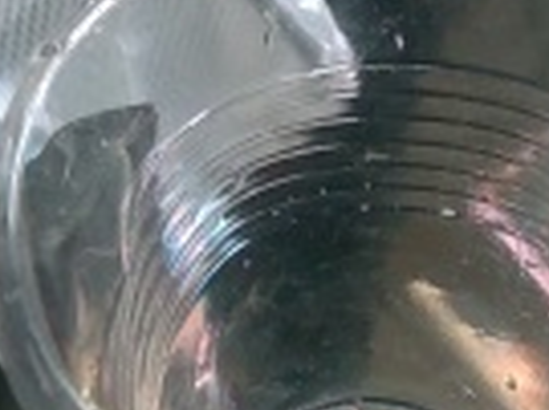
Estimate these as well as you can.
Input: Guess how far the spot at x=355, y=334 is from the lens. Report lengths in cm. Answer in JSON.
Output: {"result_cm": 16.8}
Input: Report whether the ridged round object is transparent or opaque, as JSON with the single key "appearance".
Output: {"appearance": "transparent"}
Input: what depth is the spot at x=449, y=249 at
Report lengths in cm. Answer in JSON.
Output: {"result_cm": 16.1}
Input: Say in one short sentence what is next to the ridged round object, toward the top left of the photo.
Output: A pale, shiny-edged piece of material is next to the ridged round object.
Input: Could you estimate how far the spot at x=465, y=176 is from the camera (cm)? Answer in JSON.
Output: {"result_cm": 15.4}
Input: Which is farther out, the cup near x=449, y=278 or the spot at x=6, y=294? Answer in JSON.
Output: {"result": "cup near x=449, y=278"}
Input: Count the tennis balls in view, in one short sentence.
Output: There are no tennis balls in view.
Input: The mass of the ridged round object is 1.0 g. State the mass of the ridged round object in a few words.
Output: 1.0 g
